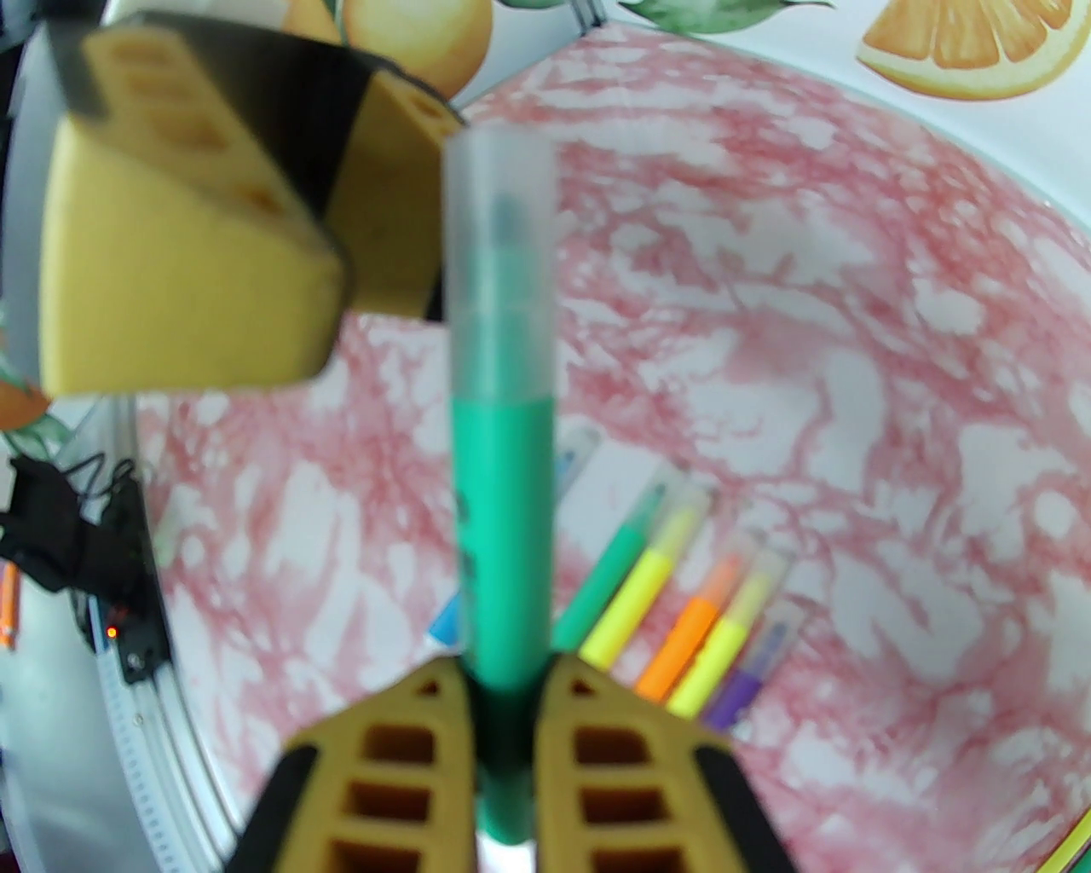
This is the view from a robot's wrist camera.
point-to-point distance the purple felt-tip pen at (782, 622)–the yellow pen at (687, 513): 6.9 cm.
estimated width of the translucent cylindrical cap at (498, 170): 1.4 cm.
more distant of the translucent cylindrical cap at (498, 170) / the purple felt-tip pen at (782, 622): The purple felt-tip pen.
